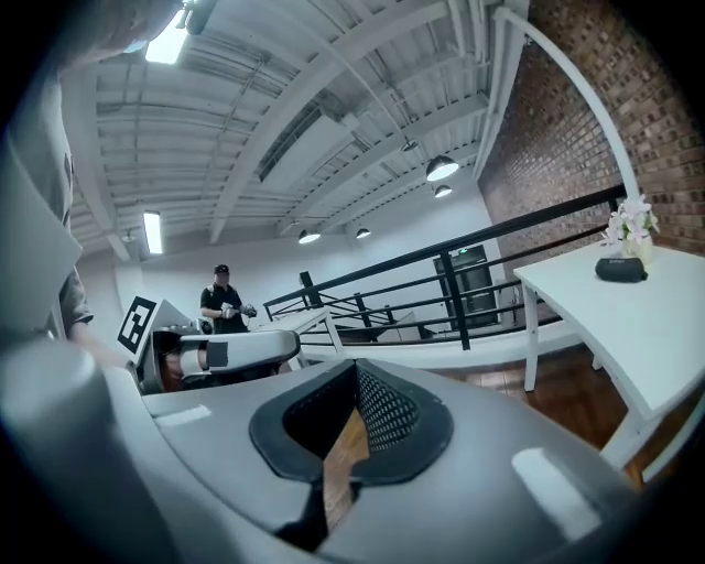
> Would you say the spot at pixel (283, 141) or the spot at pixel (353, 199) is farther from the camera?
The spot at pixel (353, 199)
> Taking 10 metres as the threshold, is the spot at pixel (334, 253) beyond it from the camera?
No
> Along the viewing direction, how far away is the spot at pixel (201, 252)? [metres]
2.81 metres
> Find the distance between the spot at pixel (366, 242) and the camera. [metres]
6.43 metres
> What's the range from the camera to the spot at pixel (360, 224)? [metres]
6.33 metres
> Camera distance of the spot at pixel (386, 302)? [metres]
5.82 metres
> How far is the spot at pixel (366, 242) from the spot at pixel (283, 141)? [metres]
4.95 metres
